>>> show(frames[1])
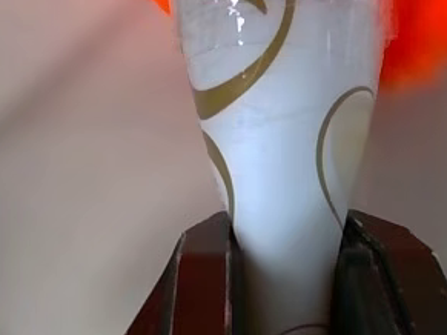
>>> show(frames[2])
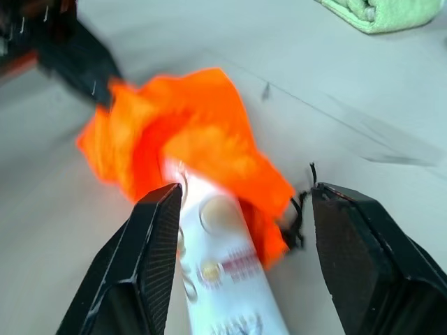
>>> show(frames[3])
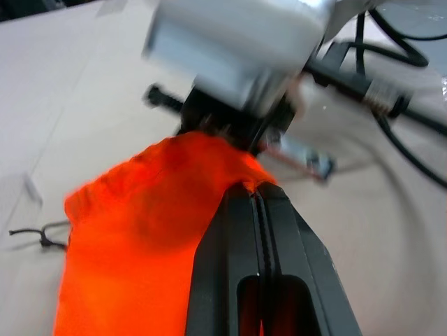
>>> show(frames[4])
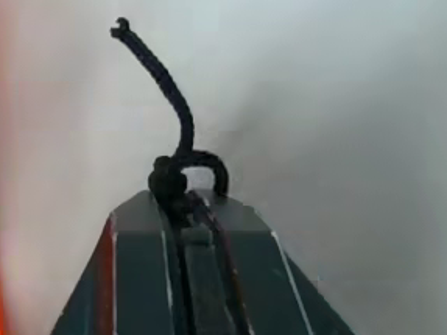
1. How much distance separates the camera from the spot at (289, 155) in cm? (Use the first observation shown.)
7.5
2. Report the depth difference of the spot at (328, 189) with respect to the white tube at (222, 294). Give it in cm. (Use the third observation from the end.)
-4.0
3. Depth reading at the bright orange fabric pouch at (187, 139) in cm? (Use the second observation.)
15.2
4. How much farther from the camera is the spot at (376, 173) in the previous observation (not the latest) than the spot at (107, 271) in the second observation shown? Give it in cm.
11.5
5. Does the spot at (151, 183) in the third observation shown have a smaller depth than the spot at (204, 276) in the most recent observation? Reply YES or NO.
NO.
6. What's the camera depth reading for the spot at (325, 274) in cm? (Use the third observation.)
5.9
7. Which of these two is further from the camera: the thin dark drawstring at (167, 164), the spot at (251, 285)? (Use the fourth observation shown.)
thin dark drawstring at (167, 164)
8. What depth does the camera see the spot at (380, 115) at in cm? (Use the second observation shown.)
25.4
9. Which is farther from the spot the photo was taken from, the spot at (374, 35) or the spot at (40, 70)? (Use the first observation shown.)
spot at (40, 70)
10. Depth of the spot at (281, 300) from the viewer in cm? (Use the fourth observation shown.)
6.8
